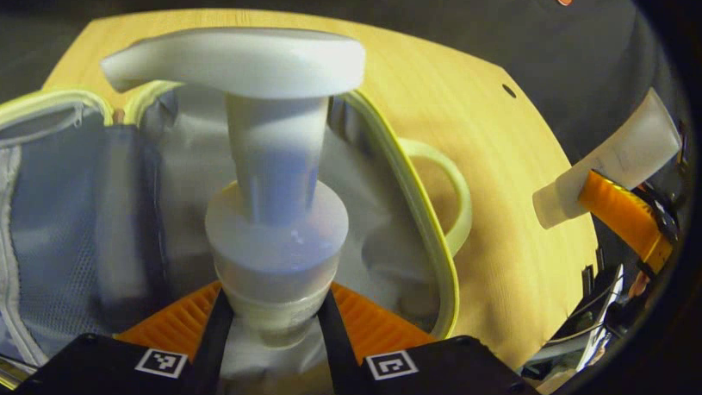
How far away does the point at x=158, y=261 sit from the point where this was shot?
5.5 in

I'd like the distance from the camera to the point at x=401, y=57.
19.4 in

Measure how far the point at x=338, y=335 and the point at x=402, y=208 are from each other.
4.8 in

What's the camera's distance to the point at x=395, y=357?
3.0 in

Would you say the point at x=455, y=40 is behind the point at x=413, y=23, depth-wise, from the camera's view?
yes

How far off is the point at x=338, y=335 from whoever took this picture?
3.9 in

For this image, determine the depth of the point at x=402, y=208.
8.0 in

